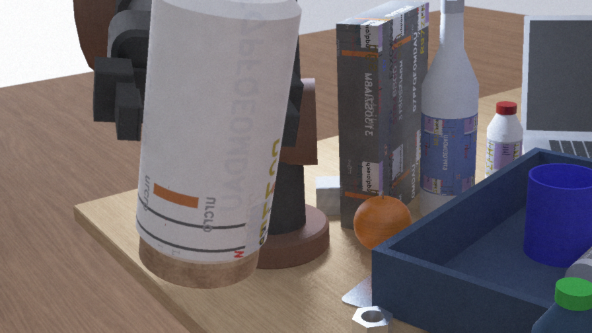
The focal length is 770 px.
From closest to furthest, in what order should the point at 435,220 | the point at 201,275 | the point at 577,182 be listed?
the point at 201,275, the point at 435,220, the point at 577,182

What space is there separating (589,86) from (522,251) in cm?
50.4

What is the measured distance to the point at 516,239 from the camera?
3.279 feet

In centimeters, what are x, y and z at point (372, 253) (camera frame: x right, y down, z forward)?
(8.3, 9.4, 83.5)

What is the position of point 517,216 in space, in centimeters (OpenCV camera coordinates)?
(30.6, 6.9, 106.5)

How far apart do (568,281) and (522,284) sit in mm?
283

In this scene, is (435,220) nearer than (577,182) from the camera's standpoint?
Yes

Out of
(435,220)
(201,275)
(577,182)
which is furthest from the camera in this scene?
(577,182)

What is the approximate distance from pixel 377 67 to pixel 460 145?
0.167m

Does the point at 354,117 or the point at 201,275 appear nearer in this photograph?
the point at 201,275

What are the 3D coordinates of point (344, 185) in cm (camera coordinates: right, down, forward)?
(6.6, 2.6, 104.2)

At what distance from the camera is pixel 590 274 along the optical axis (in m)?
0.836

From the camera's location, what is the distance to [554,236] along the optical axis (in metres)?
0.915

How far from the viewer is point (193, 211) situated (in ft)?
1.246

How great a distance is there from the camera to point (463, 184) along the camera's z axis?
41.41 inches

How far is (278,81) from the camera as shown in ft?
1.208

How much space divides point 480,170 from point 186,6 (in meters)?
0.971

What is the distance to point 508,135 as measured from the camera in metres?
1.138

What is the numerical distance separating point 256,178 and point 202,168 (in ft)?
0.096

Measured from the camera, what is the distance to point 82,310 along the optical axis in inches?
89.13

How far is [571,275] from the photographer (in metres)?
0.852

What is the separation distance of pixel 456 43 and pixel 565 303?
481 millimetres

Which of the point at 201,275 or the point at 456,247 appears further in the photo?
the point at 456,247
